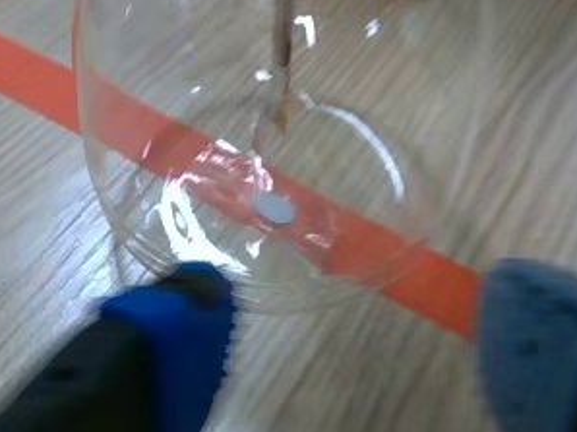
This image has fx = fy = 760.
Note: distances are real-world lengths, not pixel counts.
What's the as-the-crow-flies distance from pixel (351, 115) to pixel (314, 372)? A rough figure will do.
9 centimeters
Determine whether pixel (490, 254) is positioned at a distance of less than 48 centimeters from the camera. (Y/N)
Y
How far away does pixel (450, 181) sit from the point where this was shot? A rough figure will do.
22 centimeters
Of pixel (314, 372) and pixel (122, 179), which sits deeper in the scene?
pixel (122, 179)
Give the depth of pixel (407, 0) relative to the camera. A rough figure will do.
27 centimeters
